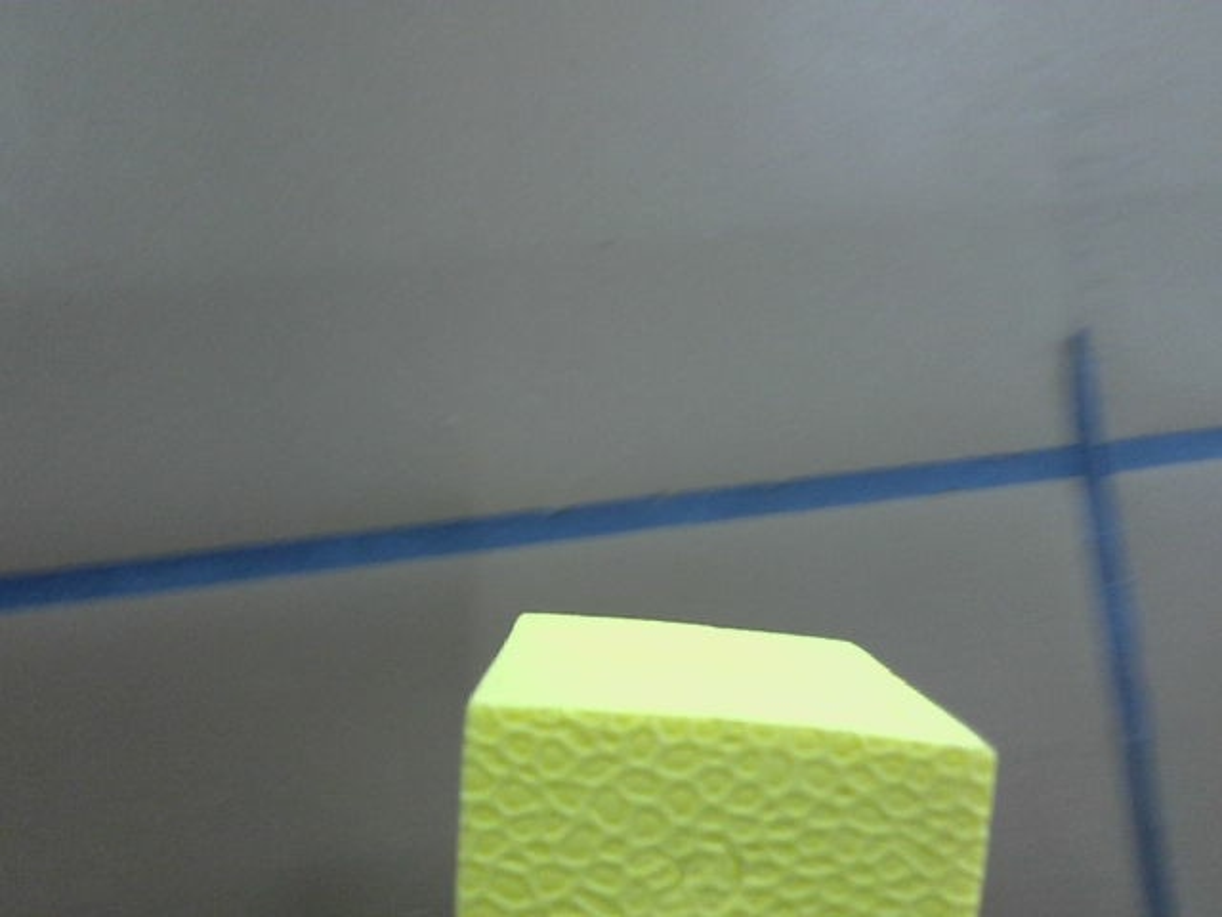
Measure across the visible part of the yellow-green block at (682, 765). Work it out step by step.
True size ~ 6.7 cm
Opposite edges: (464, 765), (993, 765)
Size in pixels = 993 - 464 = 529 px
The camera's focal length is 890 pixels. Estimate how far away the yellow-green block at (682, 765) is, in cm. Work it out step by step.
Distance from the camera = focal length * true size / size in pixels = 890 * 6.7 / 529 = 11.3 cm
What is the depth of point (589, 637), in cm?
14.8
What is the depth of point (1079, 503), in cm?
27.0
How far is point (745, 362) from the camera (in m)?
0.265
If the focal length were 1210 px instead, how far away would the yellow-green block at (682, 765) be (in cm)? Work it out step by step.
Distance from the camera = focal length * true size / size in pixels = 1210 * 6.7 / 529 = 15.3 cm
